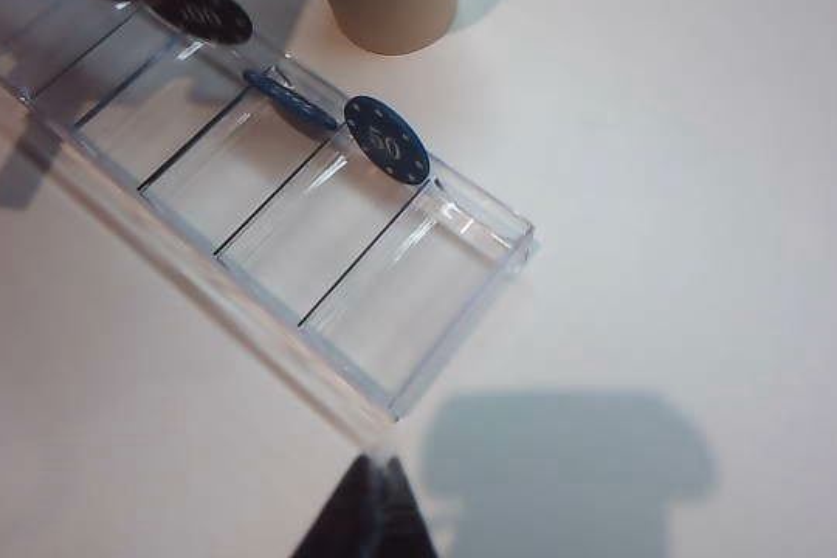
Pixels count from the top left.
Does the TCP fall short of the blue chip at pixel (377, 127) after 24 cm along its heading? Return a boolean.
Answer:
false
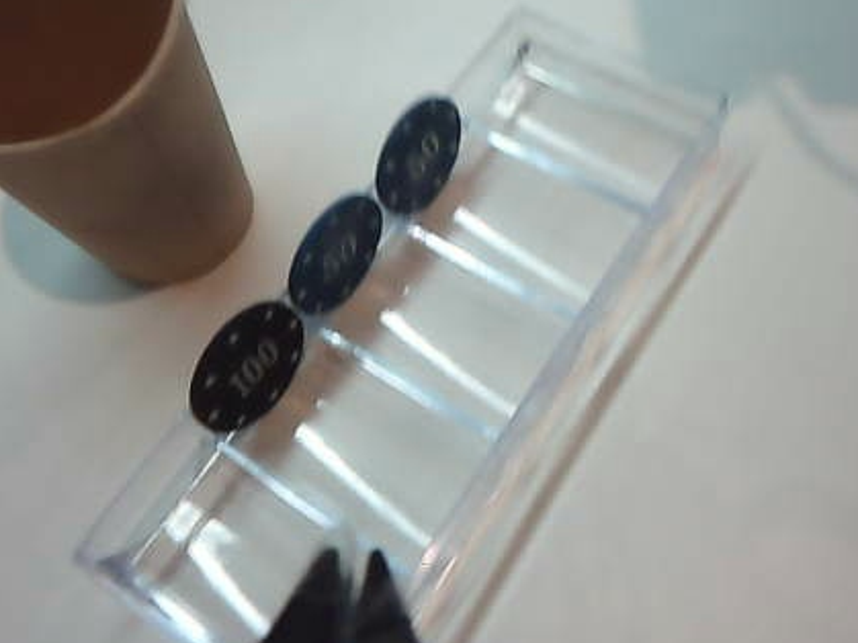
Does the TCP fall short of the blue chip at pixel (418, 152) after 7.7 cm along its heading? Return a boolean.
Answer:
true
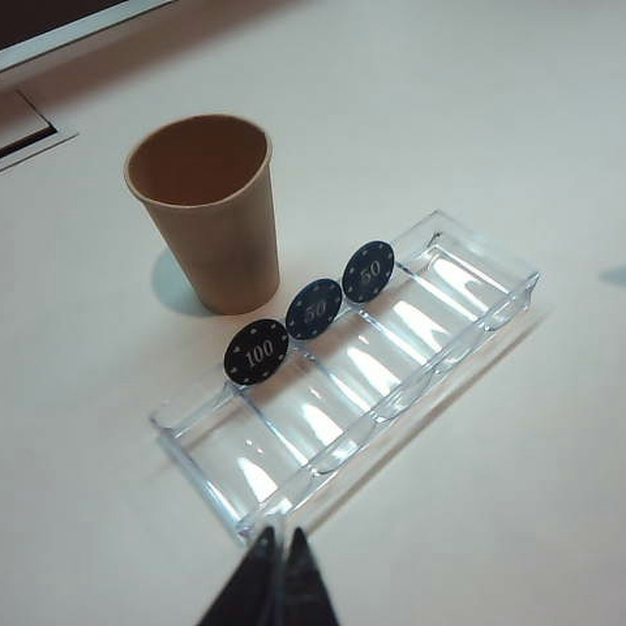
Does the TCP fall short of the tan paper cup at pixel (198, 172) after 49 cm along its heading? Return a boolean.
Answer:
false
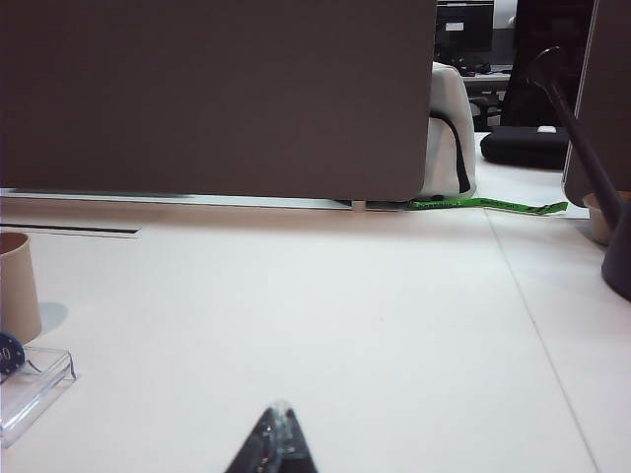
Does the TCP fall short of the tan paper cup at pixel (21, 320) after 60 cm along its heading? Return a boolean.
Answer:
false
